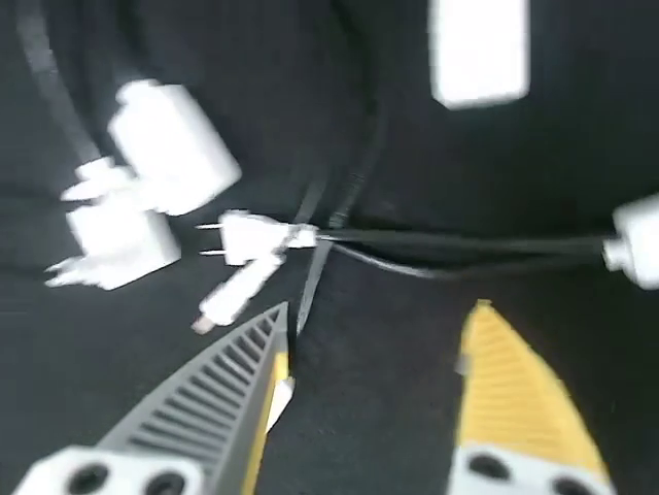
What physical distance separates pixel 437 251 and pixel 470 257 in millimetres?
15

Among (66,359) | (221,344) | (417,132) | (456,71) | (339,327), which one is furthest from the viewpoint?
(66,359)

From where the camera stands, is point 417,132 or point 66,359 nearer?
point 417,132

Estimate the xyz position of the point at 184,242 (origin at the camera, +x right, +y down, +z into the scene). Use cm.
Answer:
(-6.2, 0.1, 21.9)

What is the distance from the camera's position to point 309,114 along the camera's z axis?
0.199 meters

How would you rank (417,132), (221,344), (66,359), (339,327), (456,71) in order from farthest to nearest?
(66,359)
(339,327)
(417,132)
(456,71)
(221,344)

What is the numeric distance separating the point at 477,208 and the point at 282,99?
9.5 cm

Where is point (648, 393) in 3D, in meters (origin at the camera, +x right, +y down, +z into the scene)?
(0.150, 0.069, 0.213)

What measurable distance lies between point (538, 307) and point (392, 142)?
9.7 centimetres

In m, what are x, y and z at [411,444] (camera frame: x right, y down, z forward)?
(0.046, 0.101, 0.234)

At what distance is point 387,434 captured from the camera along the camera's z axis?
0.767 feet

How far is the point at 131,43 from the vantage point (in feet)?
0.658

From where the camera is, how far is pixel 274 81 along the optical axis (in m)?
0.197

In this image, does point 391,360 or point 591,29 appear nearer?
point 591,29

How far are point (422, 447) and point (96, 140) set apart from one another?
0.213 m

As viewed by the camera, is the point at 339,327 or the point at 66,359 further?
the point at 66,359

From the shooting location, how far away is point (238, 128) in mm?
204

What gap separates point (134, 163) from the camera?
7.61 inches

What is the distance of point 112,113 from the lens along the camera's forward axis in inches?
8.21

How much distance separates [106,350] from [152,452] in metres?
0.182

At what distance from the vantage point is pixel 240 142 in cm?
20.5

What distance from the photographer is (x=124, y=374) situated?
0.794ft

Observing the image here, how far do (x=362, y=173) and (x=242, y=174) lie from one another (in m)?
0.053
